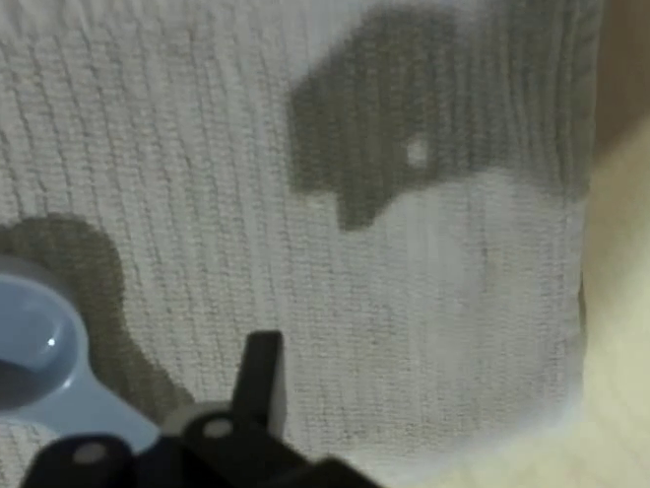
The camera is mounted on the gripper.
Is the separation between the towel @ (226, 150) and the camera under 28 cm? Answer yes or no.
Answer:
yes
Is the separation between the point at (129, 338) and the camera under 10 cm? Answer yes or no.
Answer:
no
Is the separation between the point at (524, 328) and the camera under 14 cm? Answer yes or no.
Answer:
no
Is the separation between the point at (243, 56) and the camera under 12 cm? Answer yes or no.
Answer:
no
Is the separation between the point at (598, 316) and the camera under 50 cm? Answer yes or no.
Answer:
yes
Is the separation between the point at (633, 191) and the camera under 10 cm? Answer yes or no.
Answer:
no
